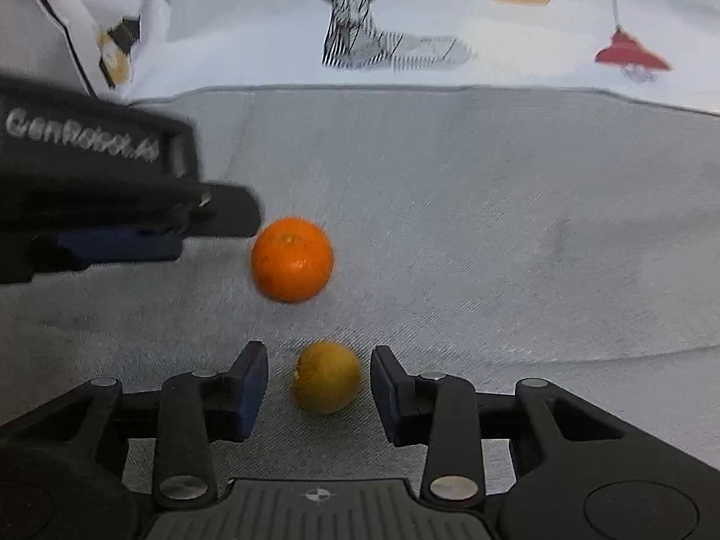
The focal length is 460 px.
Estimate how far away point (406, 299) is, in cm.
20.6
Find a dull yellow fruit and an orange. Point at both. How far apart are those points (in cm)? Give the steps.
Dull yellow fruit: pixel (329, 371), depth ≈ 16.9 cm
Orange: pixel (291, 252), depth ≈ 19.9 cm
Offset in the image plane ≈ 4.7 cm
Depth offset = 19.9 - 16.9 = 3.0 cm
Distance = sqrt(offset in the image plane^2 + depth offset^2) = sqrt(4.7^2 + 3.0^2) = 5.6 cm
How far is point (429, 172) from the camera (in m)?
0.255
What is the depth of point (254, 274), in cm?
20.9
